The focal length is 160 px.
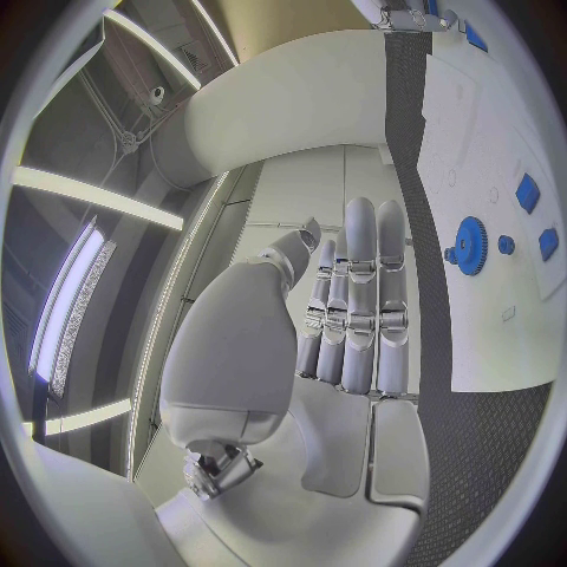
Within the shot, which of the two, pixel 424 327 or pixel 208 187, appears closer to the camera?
pixel 424 327

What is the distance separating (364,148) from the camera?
1.374 m

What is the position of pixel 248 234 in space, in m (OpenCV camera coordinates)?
(-0.331, -0.352, 1.342)

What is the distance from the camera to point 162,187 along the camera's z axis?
1442 millimetres

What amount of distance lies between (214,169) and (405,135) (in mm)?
1855

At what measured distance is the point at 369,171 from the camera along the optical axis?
126.4 centimetres

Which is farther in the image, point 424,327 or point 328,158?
point 328,158

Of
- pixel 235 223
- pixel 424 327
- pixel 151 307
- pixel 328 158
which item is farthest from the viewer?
pixel 235 223

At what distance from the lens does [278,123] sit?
114.3cm

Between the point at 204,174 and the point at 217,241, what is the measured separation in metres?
0.691

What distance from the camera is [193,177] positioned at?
159.9 centimetres

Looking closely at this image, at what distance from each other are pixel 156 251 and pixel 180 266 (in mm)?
311

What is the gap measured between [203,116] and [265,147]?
2.090 feet

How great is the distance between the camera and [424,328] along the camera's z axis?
0.277 metres

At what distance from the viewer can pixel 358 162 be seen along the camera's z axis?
132.6cm

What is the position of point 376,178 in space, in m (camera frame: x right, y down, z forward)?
(0.823, -0.784, 1.223)

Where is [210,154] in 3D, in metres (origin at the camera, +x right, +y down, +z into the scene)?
(-0.802, -1.109, 1.371)

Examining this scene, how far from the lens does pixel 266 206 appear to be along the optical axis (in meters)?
1.391

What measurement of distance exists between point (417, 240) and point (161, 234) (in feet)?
6.896

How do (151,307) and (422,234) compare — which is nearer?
(422,234)

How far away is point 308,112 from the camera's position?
1041 millimetres

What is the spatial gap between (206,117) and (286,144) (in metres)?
0.785

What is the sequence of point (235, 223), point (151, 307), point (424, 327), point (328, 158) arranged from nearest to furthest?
point (424, 327)
point (151, 307)
point (328, 158)
point (235, 223)
